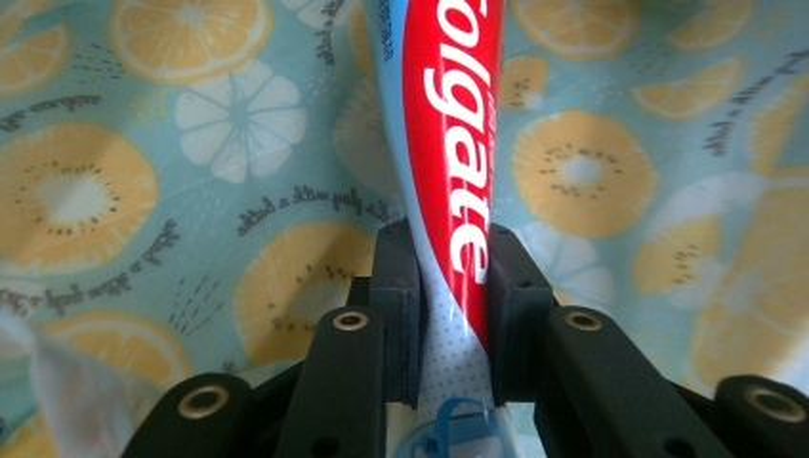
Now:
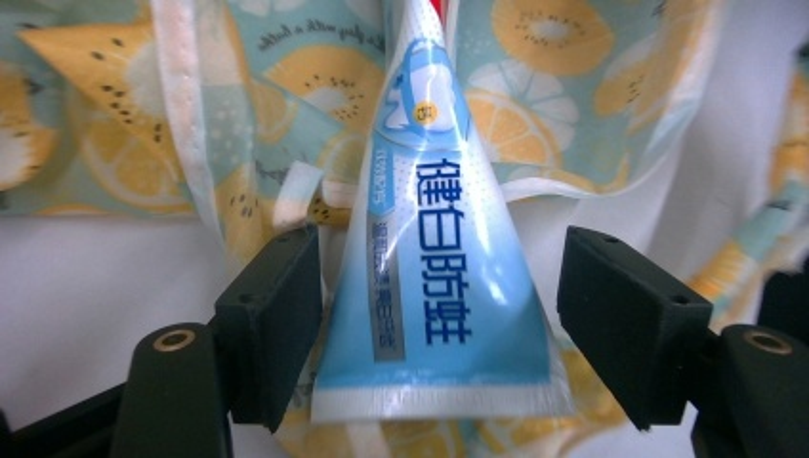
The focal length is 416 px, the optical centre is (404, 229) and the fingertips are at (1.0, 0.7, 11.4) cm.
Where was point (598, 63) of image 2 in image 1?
[638, 216]
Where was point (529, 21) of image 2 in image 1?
[556, 162]
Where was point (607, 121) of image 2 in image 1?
[650, 304]
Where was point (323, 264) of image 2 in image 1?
out of view
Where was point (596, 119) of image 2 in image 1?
[636, 298]
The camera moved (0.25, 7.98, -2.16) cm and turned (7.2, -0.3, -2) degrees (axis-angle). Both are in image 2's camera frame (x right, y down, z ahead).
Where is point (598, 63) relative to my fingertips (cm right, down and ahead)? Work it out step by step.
In image 1: (638, 216)
Lens distortion: small
Without the rotation = (638, 216) rotated by (-7.2, 0.3, 2) degrees = (642, 277)
Shift in y = 277 - 63 = 214 px
Pixels from centre = 277 - 229 = 48 px
Depth = (focal length × move down - pixels from centre × move ahead) / shift = (416 × 7.98 - 48 × (-2.16)) / 214 = (3319.68 - (-103.68)) / 214 = 3423.36 / 214 = 16.0 cm
Right of the camera = (x - centre x) × depth / focal length = (598 - 404) × 16.0 / 416 = 7.5 cm
Down from the camera = (y - centre y) × depth / focal length = (63 - 229) × 16.0 / 416 = -6.4 cm
Offset = (right, down, depth) - fingertips = (7.5, -6.4, 16.0) - (1.0, 0.7, 11.4) = (6.5, -7.1, 4.6) cm
Would the fingertips close on that exact spot? no
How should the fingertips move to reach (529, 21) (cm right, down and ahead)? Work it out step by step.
In image 1: (556, 162)
Lens distortion: small
Without the rotation = (556, 162) rotated by (-7.2, 0.3, 2) degrees = (558, 220)
Shift in y = 220 - 21 = 199 px
Pixels from centre = 220 - 229 = -9 px
Depth = (focal length × move down - pixels from centre × move ahead) / shift = (416 × 7.98 - (-9) × (-2.16)) / 199 = (3319.68 - 19.44) / 199 = 3300.24 / 199 = 16.6 cm
Right of the camera = (x - centre x) × depth / focal length = (529 - 404) × 16.6 / 416 = 5.0 cm
Down from the camera = (y - centre y) × depth / focal length = (21 - 229) × 16.6 / 416 = -8.3 cm
Offset = (right, down, depth) - fingertips = (5.0, -8.3, 16.6) - (1.0, 0.7, 11.4) = (4.0, -9.0, 5.2) cm
Would the fingertips close on that exact spot? no
